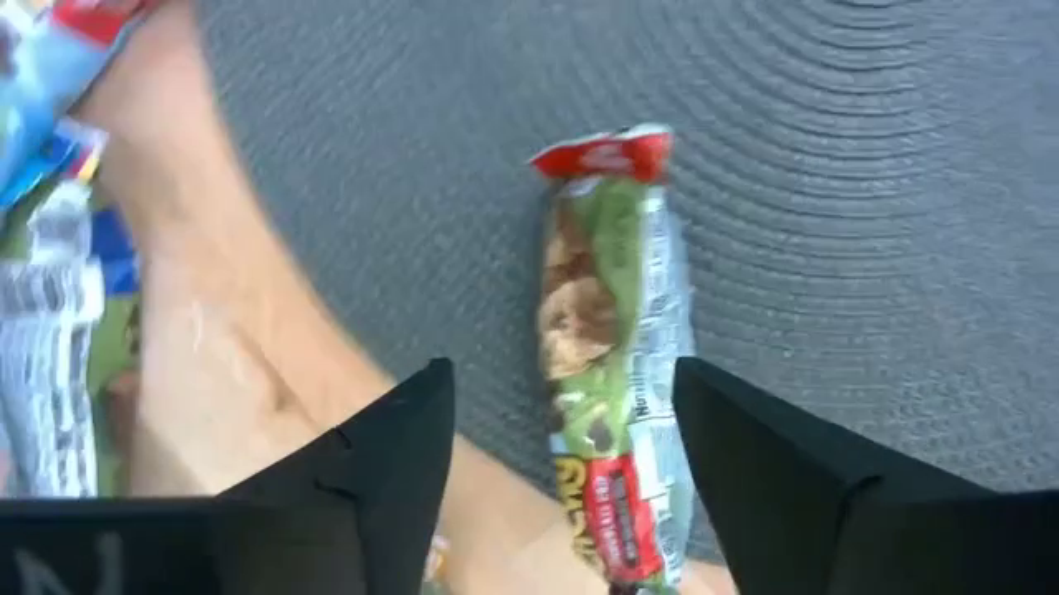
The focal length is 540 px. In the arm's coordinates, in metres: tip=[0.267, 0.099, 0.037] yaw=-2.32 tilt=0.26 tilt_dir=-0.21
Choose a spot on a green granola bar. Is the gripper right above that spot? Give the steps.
Green granola bar: at (603, 412)
Where the gripper would land: (582, 357)
Gap right in the picture ≈ 0.005 m
Gap up in the picture ≈ -0.013 m
Picture right, in the arm's axes = (cos(yaw), sin(yaw)) = (cos(-2.32), sin(-2.32)) = (-0.681, -0.732)
Picture up, in the arm's axes = (-sin(yaw), cos(yaw)) = (0.732, -0.681)
Move = gap right * picture right + gap up * picture up = 0.005 * (-0.681, -0.732) + (-0.013) * (0.732, -0.681) = (-0.013, 0.005) m
Target = tip + move = (0.267, 0.099) + (-0.013, 0.005) = (0.254, 0.104) m
Length of the move = sqrt((-0.013)^2 + 0.005^2) = 0.014 m
Lined up (within 0.02 m)? 0.014 < 0.02, so yes
